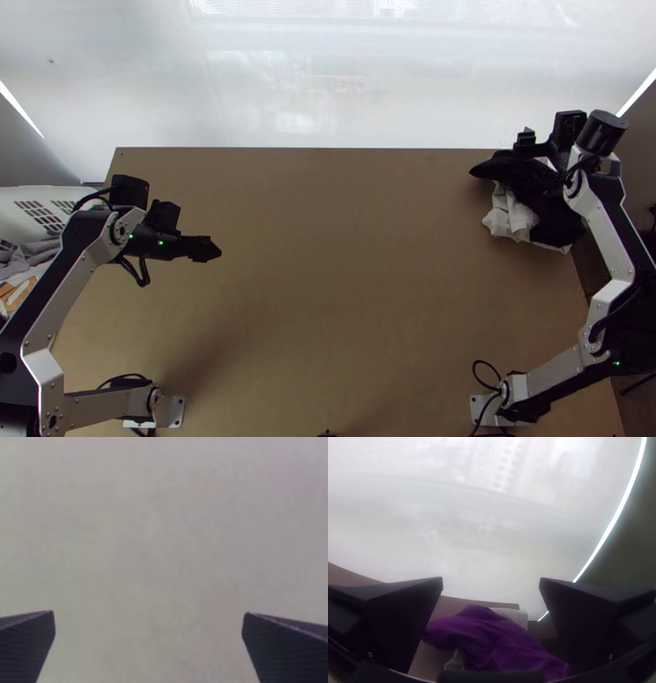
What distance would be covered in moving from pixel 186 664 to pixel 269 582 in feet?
0.37

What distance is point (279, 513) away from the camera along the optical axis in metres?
0.31

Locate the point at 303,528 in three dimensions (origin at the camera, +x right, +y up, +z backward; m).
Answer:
(0.153, 0.032, -0.328)

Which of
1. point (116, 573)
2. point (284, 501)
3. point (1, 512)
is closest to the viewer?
point (1, 512)

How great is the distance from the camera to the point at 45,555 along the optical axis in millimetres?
214

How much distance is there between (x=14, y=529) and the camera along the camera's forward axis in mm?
206

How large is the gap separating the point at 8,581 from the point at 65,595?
0.137ft

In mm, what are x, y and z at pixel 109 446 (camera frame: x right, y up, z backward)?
(-43, 90, -242)

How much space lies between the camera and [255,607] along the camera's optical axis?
28.8 cm

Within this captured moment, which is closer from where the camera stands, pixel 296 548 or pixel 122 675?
pixel 122 675

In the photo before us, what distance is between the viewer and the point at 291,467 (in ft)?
1.09

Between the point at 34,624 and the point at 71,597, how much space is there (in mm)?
131

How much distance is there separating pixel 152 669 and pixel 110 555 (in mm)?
93

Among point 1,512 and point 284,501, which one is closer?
point 1,512

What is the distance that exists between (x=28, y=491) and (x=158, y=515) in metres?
0.10

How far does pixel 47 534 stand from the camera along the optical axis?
0.21 meters

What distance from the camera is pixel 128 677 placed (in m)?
0.23

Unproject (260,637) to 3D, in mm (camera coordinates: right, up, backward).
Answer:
(32, -26, -100)

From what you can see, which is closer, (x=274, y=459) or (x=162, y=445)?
(x=162, y=445)

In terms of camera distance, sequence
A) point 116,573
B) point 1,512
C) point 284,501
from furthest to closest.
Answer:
point 284,501 → point 116,573 → point 1,512

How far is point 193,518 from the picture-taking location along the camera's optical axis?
26.8 centimetres

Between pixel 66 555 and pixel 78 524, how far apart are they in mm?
24

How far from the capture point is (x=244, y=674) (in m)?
0.28
